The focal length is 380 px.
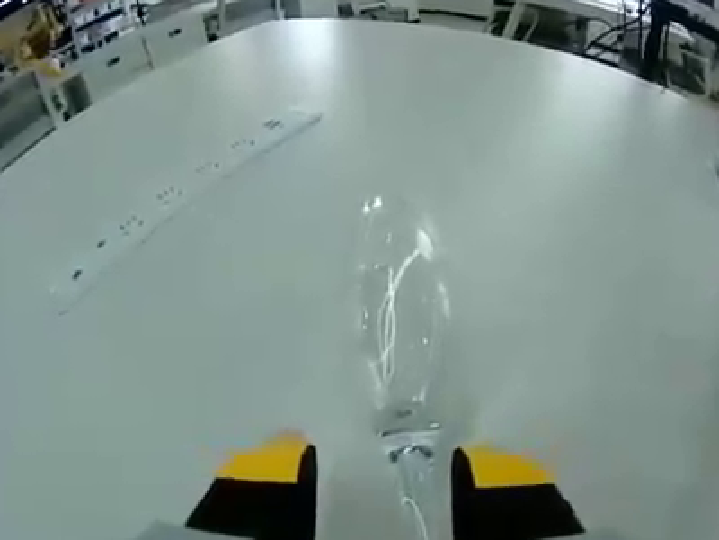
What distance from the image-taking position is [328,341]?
0.612 ft

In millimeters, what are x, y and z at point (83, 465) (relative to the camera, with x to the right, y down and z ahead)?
(-150, 105, 143)

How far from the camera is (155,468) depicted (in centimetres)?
14.5

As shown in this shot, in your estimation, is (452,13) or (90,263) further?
(452,13)

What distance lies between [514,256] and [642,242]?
0.333ft

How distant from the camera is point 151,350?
0.192 m

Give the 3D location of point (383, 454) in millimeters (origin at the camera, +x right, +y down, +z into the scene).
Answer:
(10, 77, 145)

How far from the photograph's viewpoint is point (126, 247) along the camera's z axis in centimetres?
25.7

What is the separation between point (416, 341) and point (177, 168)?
0.285 meters

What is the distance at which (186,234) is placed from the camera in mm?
257

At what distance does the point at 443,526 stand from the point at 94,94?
7.306 ft

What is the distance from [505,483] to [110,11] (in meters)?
7.772

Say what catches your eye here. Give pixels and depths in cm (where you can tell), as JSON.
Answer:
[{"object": "round white table", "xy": [583, 236], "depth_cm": 21.5}, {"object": "long white power strip", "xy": [178, 191], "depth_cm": 29.8}, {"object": "clear stemmed glass", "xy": [394, 314]}]

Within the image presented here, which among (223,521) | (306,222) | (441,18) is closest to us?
(223,521)

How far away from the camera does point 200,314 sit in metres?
0.206

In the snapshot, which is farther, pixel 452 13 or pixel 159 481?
pixel 452 13

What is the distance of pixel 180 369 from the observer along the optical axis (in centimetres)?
18.2

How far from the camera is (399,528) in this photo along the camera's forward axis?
12.3 cm
